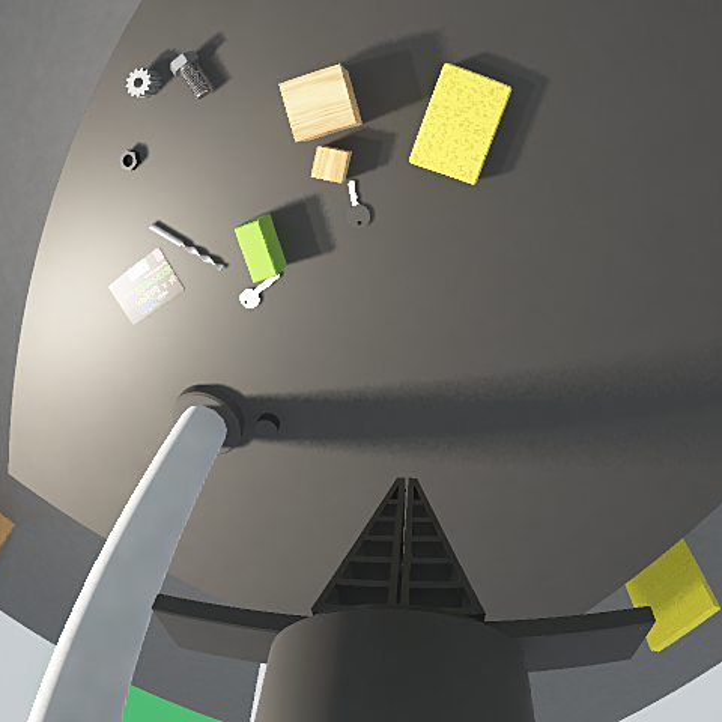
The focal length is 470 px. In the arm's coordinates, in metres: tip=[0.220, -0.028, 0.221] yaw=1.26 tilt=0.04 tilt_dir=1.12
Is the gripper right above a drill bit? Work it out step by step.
Drill bit: pixel (181, 244)
Spot straight below the gripper: (406, 253)
Offset right in the image ~ -0.227 m
Offset up in the image ~ 0.021 m
Image right, in the arm's axes = (cos(yaw), sin(yaw)) = (cos(1.26), sin(1.26)) = (0.306, 0.952)
Image up, in the arm's axes = (-sin(yaw), cos(yaw)) = (-0.952, 0.306)
Move = offset right * image right + offset up * image up = -0.227 * (0.306, 0.952) + 0.021 * (-0.952, 0.306) = (-0.089, -0.210) m
New position = tip + move = (0.220, -0.028) + (-0.089, -0.210) = (0.131, -0.238) m
Length of the move = sqrt((-0.089)**2 + (-0.210)**2) = 0.228 m
Lined up (within 0.02 m)? 0.228 >= 0.02, so no
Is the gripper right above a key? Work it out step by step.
Key: pixel (357, 209)
Spot straight below the gripper: (406, 253)
Offset right in the image ~ -0.046 m
Offset up in the image ~ 0.044 m
Image right, in the arm's axes = (cos(yaw), sin(yaw)) = (cos(1.26), sin(1.26)) = (0.306, 0.952)
Image up, in the arm's axes = (-sin(yaw), cos(yaw)) = (-0.952, 0.306)
Move = offset right * image right + offset up * image up = -0.046 * (0.306, 0.952) + 0.044 * (-0.952, 0.306) = (-0.056, -0.030) m
New position = tip + move = (0.220, -0.028) + (-0.056, -0.030) = (0.164, -0.058) m
Length of the move = sqrt((-0.056)**2 + (-0.030)**2) = 0.064 m
Lined up (within 0.02 m)? 0.064 >= 0.02, so no
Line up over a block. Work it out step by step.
Block: pixel (331, 164)
Spot straight below the gripper: (406, 253)
Offset right in the image ~ -0.064 m
Offset up in the image ~ 0.089 m
Image right, in the arm's axes = (cos(yaw), sin(yaw)) = (cos(1.26), sin(1.26)) = (0.306, 0.952)
Image up, in the arm's axes = (-sin(yaw), cos(yaw)) = (-0.952, 0.306)
Move = offset right * image right + offset up * image up = -0.064 * (0.306, 0.952) + 0.089 * (-0.952, 0.306) = (-0.104, -0.034) m
New position = tip + move = (0.220, -0.028) + (-0.104, -0.034) = (0.116, -0.062) m
Length of the move = sqrt((-0.104)**2 + (-0.034)**2) = 0.109 m
Lined up already (within 0.02 m)? 0.109 >= 0.02, so no
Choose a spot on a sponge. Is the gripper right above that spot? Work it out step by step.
Sponge: pixel (459, 124)
Spot straight below the gripper: (406, 253)
Offset right in the image ~ 0.045 m
Offset up in the image ~ 0.124 m
Image right, in the arm's axes = (cos(yaw), sin(yaw)) = (cos(1.26), sin(1.26)) = (0.306, 0.952)
Image up, in the arm's axes = (-sin(yaw), cos(yaw)) = (-0.952, 0.306)
Move = offset right * image right + offset up * image up = 0.045 * (0.306, 0.952) + 0.124 * (-0.952, 0.306) = (-0.104, 0.081) m
New position = tip + move = (0.220, -0.028) + (-0.104, 0.081) = (0.116, 0.053) m
Length of the move = sqrt((-0.104)**2 + 0.081**2) = 0.132 m
Lined up (within 0.02 m)? 0.132 >= 0.02, so no
